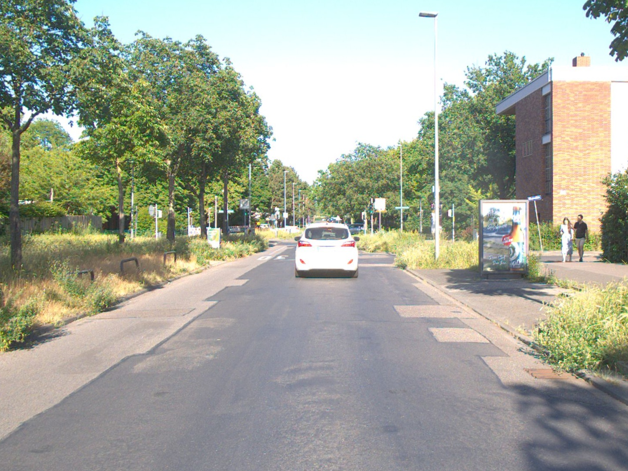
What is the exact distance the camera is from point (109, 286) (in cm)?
1388

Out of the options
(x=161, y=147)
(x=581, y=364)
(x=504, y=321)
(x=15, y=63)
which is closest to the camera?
(x=581, y=364)

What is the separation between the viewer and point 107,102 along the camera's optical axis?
1754cm

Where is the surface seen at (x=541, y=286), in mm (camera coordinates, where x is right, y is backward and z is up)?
(5198, -15815, -1105)

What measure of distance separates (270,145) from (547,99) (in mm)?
21092

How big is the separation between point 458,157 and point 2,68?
47949 mm

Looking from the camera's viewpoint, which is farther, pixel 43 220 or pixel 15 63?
pixel 43 220

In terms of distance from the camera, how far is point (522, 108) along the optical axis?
155 feet

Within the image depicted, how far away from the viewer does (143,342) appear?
31.4 ft

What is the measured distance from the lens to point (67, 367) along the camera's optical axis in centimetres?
804

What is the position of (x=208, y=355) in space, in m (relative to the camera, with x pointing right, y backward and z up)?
(-1.24, -8.46, -1.35)

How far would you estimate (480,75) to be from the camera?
59.8 metres

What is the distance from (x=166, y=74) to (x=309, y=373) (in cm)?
2722

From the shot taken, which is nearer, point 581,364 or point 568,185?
point 581,364

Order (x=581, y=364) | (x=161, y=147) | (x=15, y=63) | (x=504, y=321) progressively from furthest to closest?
(x=161, y=147), (x=15, y=63), (x=504, y=321), (x=581, y=364)

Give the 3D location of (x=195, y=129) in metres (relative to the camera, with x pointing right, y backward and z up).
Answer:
(-5.21, -31.43, 4.47)

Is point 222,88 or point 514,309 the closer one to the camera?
point 514,309

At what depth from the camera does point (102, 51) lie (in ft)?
55.4

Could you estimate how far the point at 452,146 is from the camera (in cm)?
6232

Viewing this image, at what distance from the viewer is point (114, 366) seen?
819 cm

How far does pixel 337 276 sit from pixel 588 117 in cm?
2754

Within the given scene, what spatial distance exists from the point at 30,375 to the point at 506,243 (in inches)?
527

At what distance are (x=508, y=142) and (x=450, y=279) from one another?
4322cm
